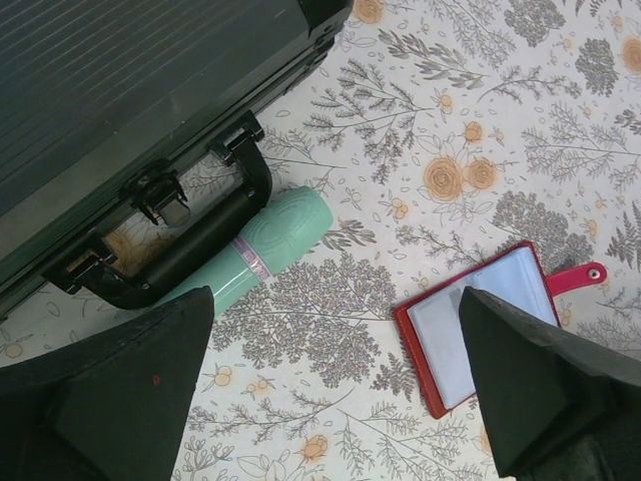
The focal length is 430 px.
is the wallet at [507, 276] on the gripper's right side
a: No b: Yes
b
